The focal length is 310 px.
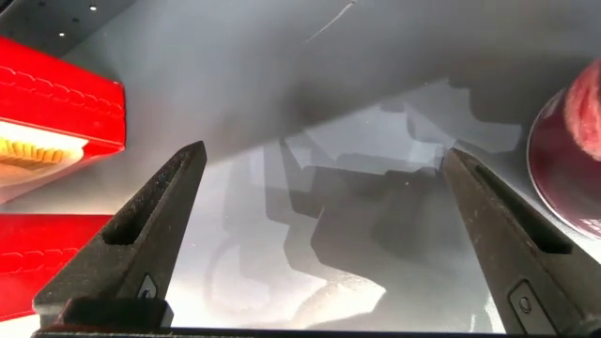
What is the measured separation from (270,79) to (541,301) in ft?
0.528

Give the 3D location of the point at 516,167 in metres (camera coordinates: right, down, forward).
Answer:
(0.090, -0.002, 0.129)

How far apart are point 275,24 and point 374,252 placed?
14.5 cm

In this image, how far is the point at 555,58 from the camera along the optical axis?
0.411 feet

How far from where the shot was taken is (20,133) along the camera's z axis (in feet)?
0.589

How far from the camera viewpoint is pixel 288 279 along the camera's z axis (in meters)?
0.163

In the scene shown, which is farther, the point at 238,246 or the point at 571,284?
the point at 238,246

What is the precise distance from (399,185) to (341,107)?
5.1 centimetres

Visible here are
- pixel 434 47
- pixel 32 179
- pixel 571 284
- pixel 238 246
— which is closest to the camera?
pixel 571 284

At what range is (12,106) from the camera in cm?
17.1

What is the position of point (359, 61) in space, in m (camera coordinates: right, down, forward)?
(0.029, -0.058, 0.162)

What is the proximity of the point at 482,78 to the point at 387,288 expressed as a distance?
0.104 metres

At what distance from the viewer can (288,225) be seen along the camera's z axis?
168 mm

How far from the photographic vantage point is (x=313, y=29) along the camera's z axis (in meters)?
0.177

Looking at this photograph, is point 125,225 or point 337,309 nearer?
point 125,225

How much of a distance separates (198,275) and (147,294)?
118 mm

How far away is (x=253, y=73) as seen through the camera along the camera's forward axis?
192 millimetres

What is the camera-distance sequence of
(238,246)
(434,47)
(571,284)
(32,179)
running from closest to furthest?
1. (571,284)
2. (434,47)
3. (238,246)
4. (32,179)

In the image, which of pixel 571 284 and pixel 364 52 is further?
pixel 364 52

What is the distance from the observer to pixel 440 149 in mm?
140

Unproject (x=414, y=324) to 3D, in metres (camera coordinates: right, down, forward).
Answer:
(0.049, 0.067, 0.135)

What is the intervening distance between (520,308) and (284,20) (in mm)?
180

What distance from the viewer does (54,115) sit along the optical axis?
0.190m
